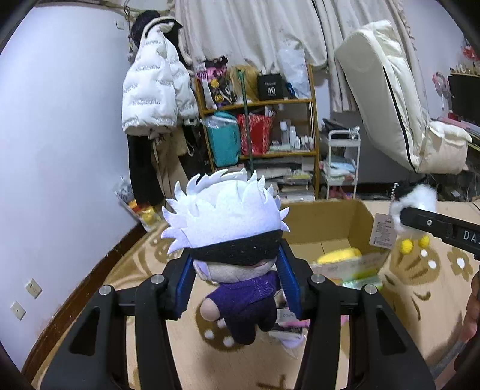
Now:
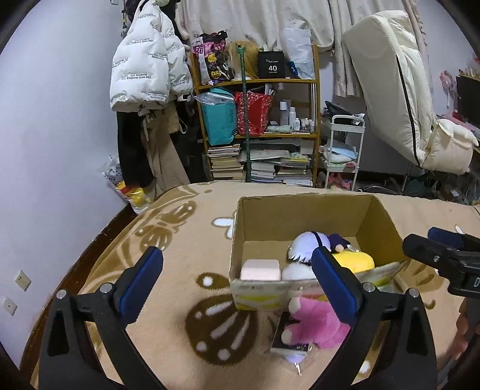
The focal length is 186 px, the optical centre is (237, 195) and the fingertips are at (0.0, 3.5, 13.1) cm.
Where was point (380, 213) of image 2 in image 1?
[364, 214]
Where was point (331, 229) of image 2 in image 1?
[324, 233]
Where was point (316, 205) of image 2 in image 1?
[306, 212]
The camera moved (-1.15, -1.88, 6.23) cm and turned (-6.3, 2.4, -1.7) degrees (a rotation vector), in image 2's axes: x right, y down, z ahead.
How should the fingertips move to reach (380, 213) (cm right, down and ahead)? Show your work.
Same point in image 1: (364, 214)
Lens distortion: too large to triangulate
Estimated depth ≈ 24.2 cm
Right of the camera ≈ 24.1 cm
Down from the camera ≈ 2.9 cm
Offset = (right, down, depth) - fingertips = (24.1, 2.9, 24.2) - (0.0, 3.5, 13.1) = (24.1, -0.6, 11.1) cm
If I closed now, would that point be between the fingertips? no
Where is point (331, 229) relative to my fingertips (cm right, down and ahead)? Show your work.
Same point in image 1: (324, 233)
Lens distortion: too large to triangulate
Estimated depth ≈ 31.7 cm
Right of the camera ≈ 18.0 cm
Down from the camera ≈ 6.3 cm
Offset = (right, down, depth) - fingertips = (18.0, 6.3, 31.7) - (0.0, 3.5, 13.1) = (18.0, 2.8, 18.6) cm
If I closed now, would that point be between the fingertips? no
